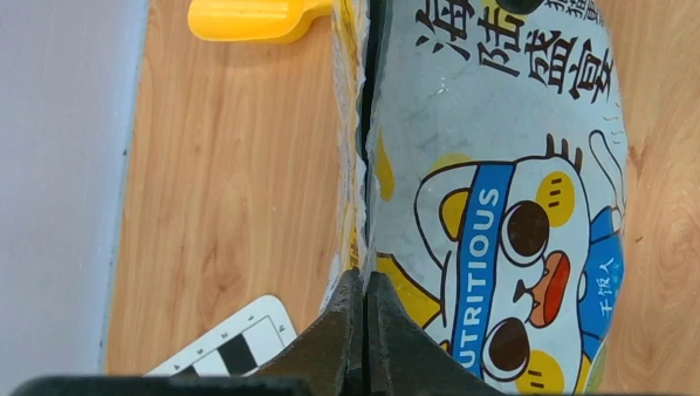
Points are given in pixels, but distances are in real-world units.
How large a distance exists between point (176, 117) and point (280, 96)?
132mm

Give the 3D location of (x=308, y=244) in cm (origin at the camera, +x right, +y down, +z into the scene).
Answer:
(-3.8, 4.3, 46.7)

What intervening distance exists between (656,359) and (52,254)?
0.567 metres

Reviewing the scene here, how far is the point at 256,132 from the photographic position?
19.64 inches

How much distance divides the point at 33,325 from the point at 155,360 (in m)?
0.128

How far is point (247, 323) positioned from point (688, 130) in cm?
40.4

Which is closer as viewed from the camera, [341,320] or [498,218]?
[341,320]

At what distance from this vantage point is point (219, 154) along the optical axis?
0.518 meters

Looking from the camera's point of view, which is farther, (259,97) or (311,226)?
(259,97)

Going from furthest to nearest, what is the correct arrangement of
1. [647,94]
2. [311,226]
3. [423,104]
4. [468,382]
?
1. [311,226]
2. [647,94]
3. [423,104]
4. [468,382]

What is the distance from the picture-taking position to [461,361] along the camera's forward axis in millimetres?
192

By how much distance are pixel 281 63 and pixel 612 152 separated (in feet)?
1.097

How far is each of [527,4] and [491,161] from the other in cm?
10.6

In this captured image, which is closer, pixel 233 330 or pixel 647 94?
pixel 647 94

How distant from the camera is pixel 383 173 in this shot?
171 millimetres

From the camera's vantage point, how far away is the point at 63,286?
0.555 meters

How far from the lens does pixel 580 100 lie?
21.9 cm

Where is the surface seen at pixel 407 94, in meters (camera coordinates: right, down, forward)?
(0.020, -0.035, 0.173)

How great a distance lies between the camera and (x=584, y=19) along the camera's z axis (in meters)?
0.204

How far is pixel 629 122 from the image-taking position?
353 mm

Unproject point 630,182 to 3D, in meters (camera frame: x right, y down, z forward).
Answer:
(0.200, -0.011, 0.351)

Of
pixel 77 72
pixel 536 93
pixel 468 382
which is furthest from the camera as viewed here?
pixel 77 72

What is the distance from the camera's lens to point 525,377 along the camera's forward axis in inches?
8.02
